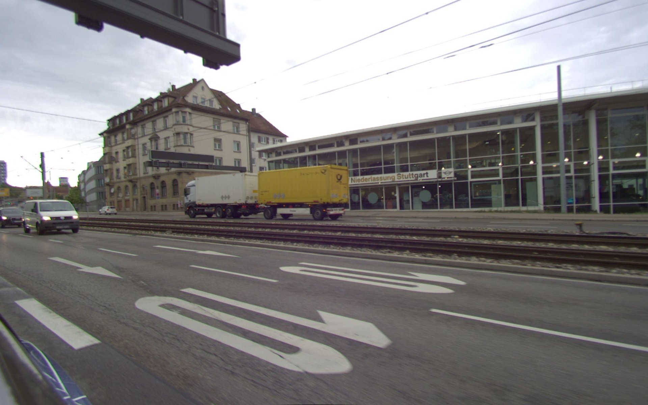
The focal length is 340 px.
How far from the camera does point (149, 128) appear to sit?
5804 cm

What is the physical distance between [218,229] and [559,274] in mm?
17654

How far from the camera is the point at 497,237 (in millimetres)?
11461

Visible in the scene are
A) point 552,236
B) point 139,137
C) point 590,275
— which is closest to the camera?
point 590,275

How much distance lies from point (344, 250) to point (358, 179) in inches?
609

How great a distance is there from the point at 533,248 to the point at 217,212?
89.8 feet

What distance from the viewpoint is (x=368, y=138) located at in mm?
34489

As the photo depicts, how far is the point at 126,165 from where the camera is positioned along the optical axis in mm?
62069

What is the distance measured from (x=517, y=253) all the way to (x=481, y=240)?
2.85m

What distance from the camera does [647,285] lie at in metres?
5.75

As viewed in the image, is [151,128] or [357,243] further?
[151,128]

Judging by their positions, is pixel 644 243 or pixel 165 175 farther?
pixel 165 175

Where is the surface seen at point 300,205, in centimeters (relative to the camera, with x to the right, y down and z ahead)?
(-143, 30, 2587)

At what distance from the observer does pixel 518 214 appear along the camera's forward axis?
25464 millimetres

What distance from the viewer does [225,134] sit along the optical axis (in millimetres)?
59101

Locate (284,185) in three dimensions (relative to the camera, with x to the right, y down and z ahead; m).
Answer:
(-2.69, -1.24, 26.49)

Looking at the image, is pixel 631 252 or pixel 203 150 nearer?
pixel 631 252

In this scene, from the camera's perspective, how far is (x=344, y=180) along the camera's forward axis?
938 inches

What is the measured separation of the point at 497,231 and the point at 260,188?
2029cm

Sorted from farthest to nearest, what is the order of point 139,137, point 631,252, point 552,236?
1. point 139,137
2. point 552,236
3. point 631,252

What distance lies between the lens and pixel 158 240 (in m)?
15.5

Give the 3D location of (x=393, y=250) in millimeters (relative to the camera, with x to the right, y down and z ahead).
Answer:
(2169, 1404, 9887)

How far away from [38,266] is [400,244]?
33.8 feet
